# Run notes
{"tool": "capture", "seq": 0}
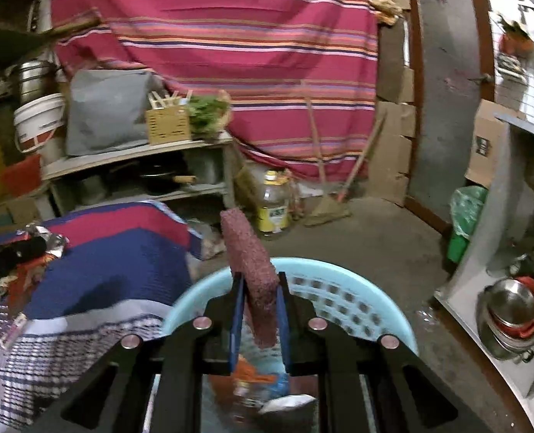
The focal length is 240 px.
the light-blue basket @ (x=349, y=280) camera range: 26.8 cm.
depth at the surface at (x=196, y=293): 23.7 cm.
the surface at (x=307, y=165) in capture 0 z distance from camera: 134.5 cm.
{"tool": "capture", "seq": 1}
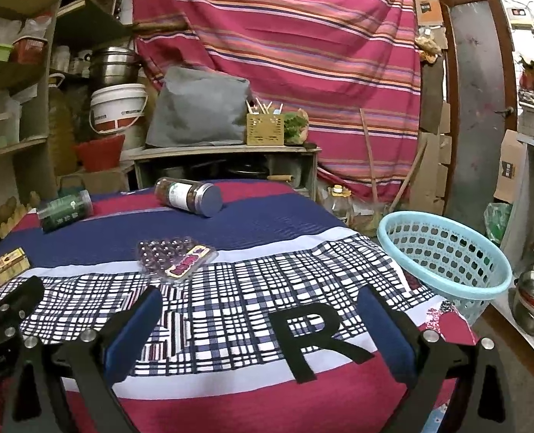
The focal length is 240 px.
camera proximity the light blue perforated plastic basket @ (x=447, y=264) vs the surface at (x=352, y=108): The light blue perforated plastic basket @ (x=447, y=264).
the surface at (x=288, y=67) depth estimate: 111.1 cm.
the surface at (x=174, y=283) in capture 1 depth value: 23.3 cm.
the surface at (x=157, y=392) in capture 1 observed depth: 11.6 cm.
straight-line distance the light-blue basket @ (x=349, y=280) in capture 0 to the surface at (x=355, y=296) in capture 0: 2.2 cm.
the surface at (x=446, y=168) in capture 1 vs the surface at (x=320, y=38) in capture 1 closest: The surface at (x=320, y=38) in capture 1.
